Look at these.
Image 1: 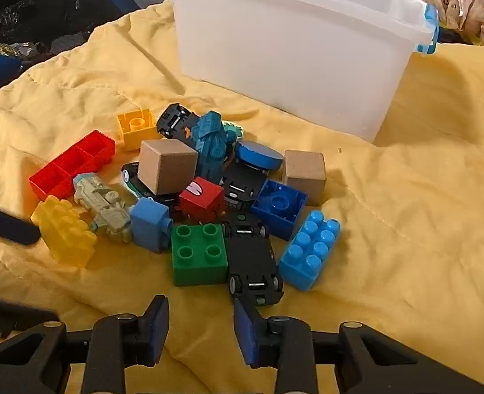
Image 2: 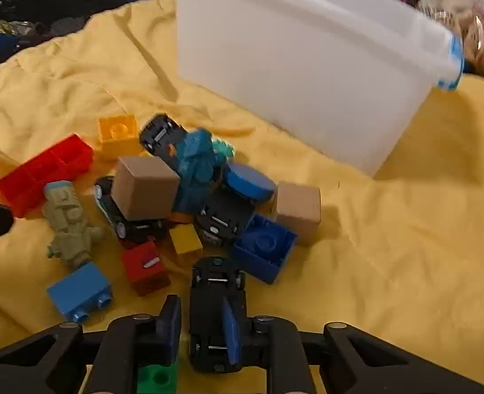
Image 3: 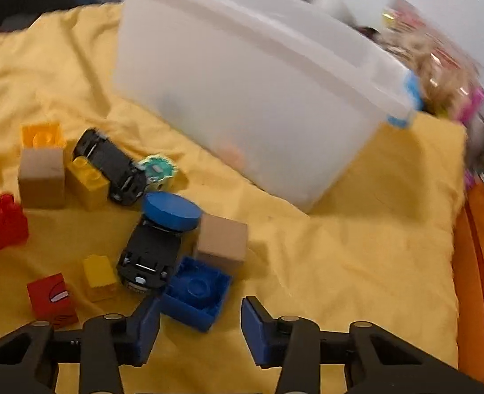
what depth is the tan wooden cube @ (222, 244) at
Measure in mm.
Maybe 185 millimetres.
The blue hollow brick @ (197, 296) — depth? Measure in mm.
Its depth is about 166 millimetres.
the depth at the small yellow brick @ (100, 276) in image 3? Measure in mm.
It's roughly 152 millimetres from the lens.
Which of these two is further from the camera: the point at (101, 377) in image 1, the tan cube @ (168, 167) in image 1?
The tan cube @ (168, 167) in image 1 is farther.
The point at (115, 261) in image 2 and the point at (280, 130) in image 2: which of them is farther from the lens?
the point at (280, 130) in image 2
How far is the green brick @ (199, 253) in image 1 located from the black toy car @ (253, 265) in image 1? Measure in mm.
The distance is about 30 millimetres.
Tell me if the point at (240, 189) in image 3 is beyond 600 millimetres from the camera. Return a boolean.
False
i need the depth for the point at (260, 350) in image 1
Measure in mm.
93 millimetres, roughly.
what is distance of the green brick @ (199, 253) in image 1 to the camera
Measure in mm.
179 millimetres.
